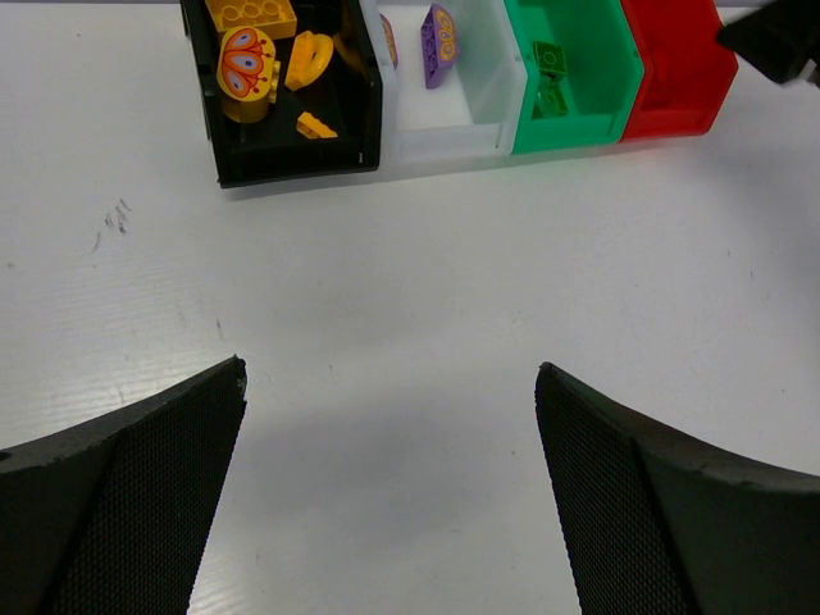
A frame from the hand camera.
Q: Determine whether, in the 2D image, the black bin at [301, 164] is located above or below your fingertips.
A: Above.
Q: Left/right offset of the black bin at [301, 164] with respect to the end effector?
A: Left 7.6 cm.
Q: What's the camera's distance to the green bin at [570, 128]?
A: Approximately 44.1 cm.
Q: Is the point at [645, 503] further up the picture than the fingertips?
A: Nope.
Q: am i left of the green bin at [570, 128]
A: Yep.
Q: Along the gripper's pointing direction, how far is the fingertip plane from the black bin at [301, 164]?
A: Approximately 23.5 cm.
